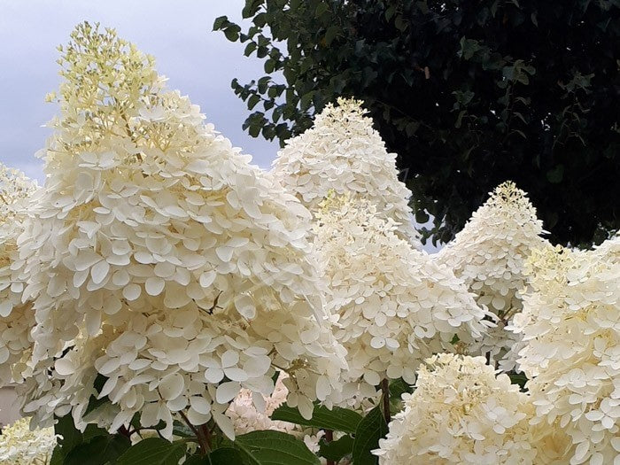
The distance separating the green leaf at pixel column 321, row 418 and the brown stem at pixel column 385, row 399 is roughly 58mm.
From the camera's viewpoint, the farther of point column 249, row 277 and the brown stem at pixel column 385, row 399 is the brown stem at pixel column 385, row 399.
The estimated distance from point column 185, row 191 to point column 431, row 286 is 286mm.
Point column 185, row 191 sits 776mm from the camera.
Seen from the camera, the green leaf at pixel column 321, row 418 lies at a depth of 968mm.
